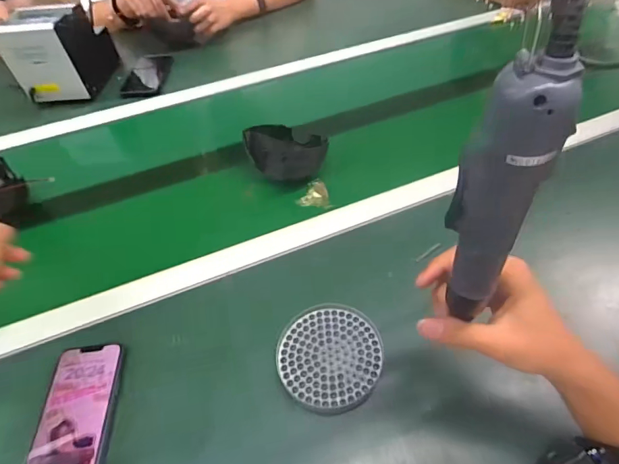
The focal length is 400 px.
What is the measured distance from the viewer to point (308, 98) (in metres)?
0.864

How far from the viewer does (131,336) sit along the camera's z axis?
1.529 ft

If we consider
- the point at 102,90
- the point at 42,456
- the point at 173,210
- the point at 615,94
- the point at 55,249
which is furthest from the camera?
the point at 615,94

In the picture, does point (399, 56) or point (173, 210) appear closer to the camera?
point (173, 210)

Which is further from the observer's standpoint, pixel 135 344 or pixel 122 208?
pixel 122 208

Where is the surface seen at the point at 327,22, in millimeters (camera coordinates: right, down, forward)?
(54, -589, 1119)

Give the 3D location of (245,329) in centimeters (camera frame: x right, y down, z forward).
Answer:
(-7.8, 12.0, 49.9)

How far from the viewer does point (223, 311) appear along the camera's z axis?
0.497 meters

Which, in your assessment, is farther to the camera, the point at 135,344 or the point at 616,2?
the point at 616,2

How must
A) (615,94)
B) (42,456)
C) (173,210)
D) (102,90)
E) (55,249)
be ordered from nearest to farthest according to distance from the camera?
(42,456), (55,249), (173,210), (102,90), (615,94)

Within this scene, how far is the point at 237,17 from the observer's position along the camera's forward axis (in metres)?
1.007

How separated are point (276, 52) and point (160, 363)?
95.3 centimetres

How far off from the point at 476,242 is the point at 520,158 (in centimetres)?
6.5

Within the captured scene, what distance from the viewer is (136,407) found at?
440mm

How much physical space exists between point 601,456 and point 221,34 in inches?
43.57

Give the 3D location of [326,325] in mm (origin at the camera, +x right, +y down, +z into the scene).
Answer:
(21, 107, 457)

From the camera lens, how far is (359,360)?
1.407 feet

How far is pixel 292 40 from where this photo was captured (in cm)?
114.2

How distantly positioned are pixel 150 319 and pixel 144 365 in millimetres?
51

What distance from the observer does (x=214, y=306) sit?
496 mm

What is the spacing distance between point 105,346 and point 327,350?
0.822 feet

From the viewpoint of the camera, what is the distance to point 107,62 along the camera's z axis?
902 mm

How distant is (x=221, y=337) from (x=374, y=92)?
564mm
